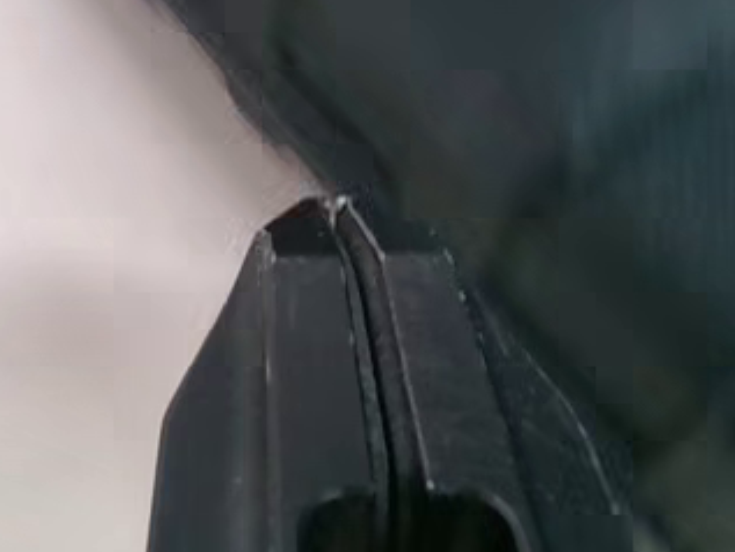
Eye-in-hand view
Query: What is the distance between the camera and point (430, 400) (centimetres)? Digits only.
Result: 7
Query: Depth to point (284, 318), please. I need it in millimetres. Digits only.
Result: 69
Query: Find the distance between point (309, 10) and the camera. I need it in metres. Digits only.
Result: 0.12
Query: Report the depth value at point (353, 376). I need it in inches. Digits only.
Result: 3
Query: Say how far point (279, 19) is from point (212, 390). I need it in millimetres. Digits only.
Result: 68
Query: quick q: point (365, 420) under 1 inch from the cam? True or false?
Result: false
